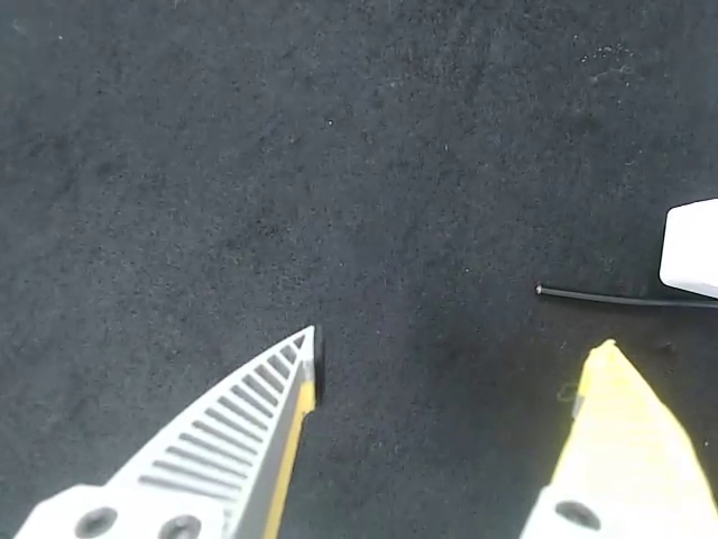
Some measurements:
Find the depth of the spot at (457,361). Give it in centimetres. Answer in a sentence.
The estimated depth of the spot at (457,361) from the camera is 19.3 cm.
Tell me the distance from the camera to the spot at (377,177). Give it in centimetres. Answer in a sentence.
The distance from the camera to the spot at (377,177) is 19.5 cm.
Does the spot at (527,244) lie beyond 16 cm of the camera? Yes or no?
Yes
